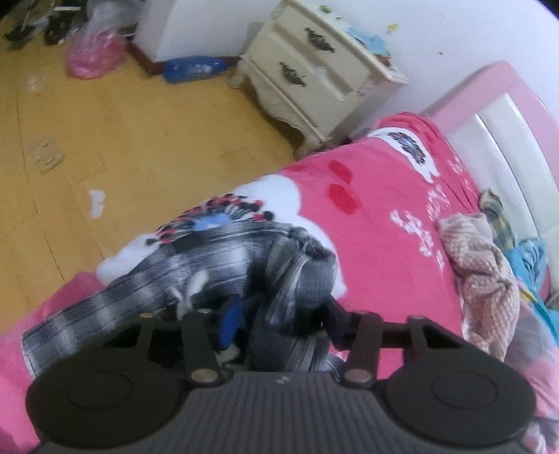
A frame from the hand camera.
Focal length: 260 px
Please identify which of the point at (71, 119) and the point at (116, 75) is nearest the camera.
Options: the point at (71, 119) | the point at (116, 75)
the point at (71, 119)
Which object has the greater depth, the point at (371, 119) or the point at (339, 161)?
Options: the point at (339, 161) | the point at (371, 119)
the point at (371, 119)
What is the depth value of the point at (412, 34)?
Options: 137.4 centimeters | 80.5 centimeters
80.5 centimeters
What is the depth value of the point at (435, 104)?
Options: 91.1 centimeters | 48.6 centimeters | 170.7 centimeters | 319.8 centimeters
91.1 centimeters
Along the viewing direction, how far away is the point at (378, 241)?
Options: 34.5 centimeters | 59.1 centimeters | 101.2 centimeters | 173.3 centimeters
34.5 centimeters
